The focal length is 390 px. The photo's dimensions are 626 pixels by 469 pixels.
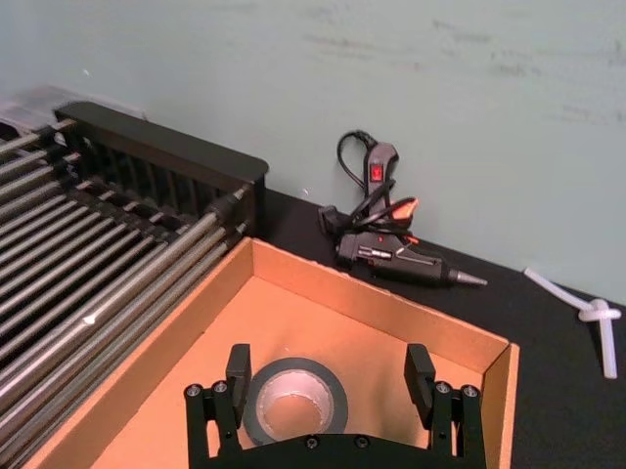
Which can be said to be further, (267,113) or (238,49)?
(267,113)

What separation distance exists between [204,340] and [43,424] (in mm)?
104

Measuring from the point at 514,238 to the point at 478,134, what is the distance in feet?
0.325

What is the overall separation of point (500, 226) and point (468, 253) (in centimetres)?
4.3

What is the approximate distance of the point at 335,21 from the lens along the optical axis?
11.37 inches

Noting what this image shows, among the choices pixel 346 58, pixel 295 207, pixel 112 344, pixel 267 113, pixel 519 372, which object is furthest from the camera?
pixel 295 207

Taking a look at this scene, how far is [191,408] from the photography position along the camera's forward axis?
148 millimetres

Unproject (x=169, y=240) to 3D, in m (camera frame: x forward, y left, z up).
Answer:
(0.330, 0.125, -0.001)

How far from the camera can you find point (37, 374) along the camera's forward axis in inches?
6.79

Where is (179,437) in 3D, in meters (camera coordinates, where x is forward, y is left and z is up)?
(0.222, 0.079, -0.115)

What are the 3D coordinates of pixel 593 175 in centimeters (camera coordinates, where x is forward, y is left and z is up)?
(27.0, -19.7, 4.6)

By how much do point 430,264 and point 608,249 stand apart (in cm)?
13.6

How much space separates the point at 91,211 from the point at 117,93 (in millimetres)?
173

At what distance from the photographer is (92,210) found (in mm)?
356

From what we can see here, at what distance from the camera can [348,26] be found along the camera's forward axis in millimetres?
287

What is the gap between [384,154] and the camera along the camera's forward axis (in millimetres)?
313

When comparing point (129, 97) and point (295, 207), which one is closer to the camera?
point (295, 207)

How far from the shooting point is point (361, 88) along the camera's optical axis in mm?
310

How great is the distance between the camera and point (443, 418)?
14.7cm

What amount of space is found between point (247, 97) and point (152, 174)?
117 millimetres

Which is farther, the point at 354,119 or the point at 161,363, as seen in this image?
the point at 354,119

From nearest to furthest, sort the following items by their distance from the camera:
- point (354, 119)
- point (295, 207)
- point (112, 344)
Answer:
point (112, 344) < point (354, 119) < point (295, 207)

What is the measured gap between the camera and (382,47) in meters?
0.285
